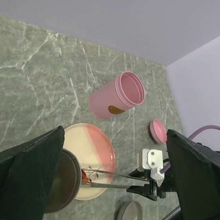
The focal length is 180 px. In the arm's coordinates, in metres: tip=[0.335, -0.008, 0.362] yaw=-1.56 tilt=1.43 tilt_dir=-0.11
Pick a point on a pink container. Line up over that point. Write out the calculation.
Pink container: pixel (108, 96)
Spot straight below the gripper: (11, 177)
Offset right in the image ≈ 0.171 m
Offset up in the image ≈ 0.235 m
Image right, in the arm's axes = (cos(yaw), sin(yaw)) = (cos(-1.56), sin(-1.56)) = (0.011, -1.000)
Image up, in the arm's axes = (-sin(yaw), cos(yaw)) = (1.000, 0.011)
Move = offset right · image right + offset up · image up = 0.171 · (0.011, -1.000) + 0.235 · (1.000, 0.011) = (0.237, -0.168) m
Goal = tip + move = (0.335, -0.008) + (0.237, -0.168) = (0.572, -0.176) m
Distance to move = √(0.237² + (-0.168)²) = 0.291 m
Lined up to begin with (within 0.02 m)? 0.291 ≥ 0.02, so no
